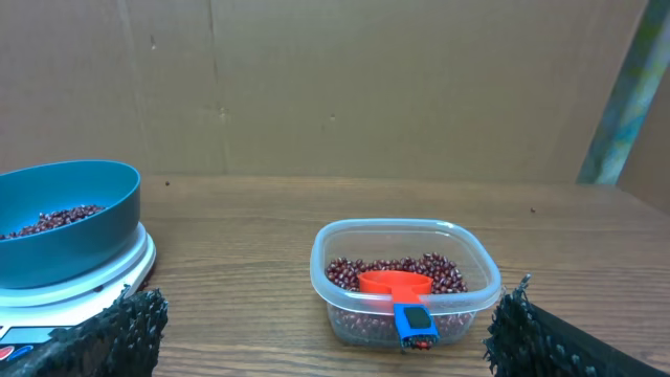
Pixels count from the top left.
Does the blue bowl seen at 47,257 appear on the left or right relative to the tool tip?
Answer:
My answer: left.
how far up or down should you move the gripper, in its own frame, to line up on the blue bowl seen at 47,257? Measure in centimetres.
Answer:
The TCP, moving up or down in the gripper's own frame to center on the blue bowl seen at 47,257, needs to go 9.7 centimetres down.
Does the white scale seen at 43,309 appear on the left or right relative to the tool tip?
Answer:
My answer: left.
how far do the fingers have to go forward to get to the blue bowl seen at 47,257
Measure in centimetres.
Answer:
Around 15.5 centimetres to go.
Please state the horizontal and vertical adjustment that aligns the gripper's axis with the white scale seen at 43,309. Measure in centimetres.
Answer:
The gripper should go 25.4 centimetres left and 14.8 centimetres down.
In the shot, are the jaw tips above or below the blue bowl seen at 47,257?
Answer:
The jaw tips appear below the blue bowl seen at 47,257 in the shot.
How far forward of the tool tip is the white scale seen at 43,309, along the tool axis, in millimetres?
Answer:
149 millimetres more.
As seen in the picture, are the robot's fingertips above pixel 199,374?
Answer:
Yes.
